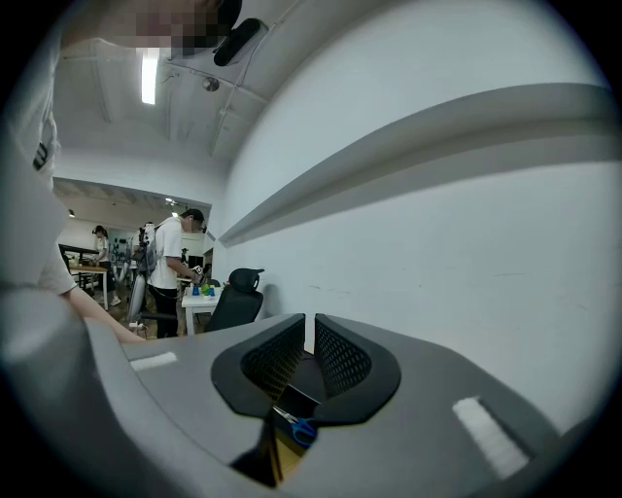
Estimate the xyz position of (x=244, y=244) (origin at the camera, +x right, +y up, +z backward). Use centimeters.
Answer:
(-75.9, 0.3, -156.0)

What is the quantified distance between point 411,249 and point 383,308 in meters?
0.22

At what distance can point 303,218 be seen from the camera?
815mm

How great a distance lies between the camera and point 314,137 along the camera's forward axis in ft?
1.87

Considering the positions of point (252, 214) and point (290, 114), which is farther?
point (252, 214)

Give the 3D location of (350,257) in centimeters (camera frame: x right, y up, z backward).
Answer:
(15.1, -4.9, -57.0)

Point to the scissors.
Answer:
(300, 429)

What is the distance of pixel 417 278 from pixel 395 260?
0.299 feet

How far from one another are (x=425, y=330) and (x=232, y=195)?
6.889 feet

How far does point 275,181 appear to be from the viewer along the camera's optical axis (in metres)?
0.79

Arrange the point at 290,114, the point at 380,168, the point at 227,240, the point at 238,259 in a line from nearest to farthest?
the point at 380,168
the point at 290,114
the point at 238,259
the point at 227,240

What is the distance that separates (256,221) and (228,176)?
1730 mm

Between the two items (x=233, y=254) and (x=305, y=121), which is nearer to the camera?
(x=305, y=121)

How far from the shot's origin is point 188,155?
6.321 feet

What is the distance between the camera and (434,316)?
325 mm

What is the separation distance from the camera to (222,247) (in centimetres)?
232.1

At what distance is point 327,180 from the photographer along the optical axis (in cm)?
64.2

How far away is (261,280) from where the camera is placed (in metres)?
1.14
